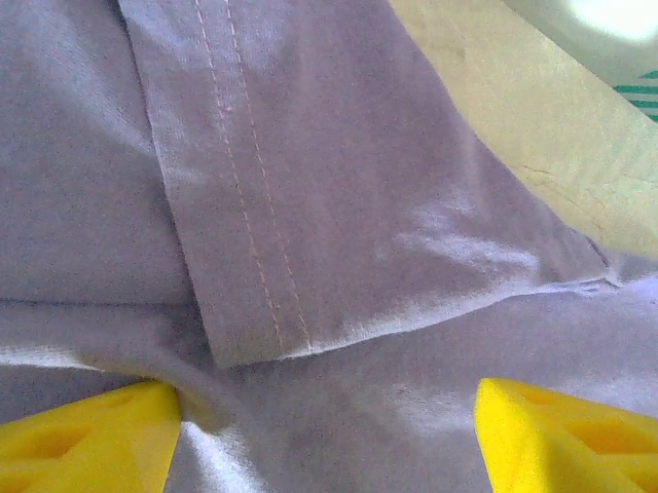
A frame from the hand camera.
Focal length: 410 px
Question: on the wrist cam picture how far up or down is the cloth seen at x=345, y=225 from where the fingers aim
(Unit: inches)
Answer: Up by 1.2 inches.

Question: how much do we shift the wrist sideways to center the fingers on the cloth seen at x=345, y=225
(Unit: inches)
Answer: Right by 0.2 inches.

Question: How far away does the cloth seen at x=345, y=225 sit from the point where this was shot? (Unit: inches)
Answer: ~4.3 inches.

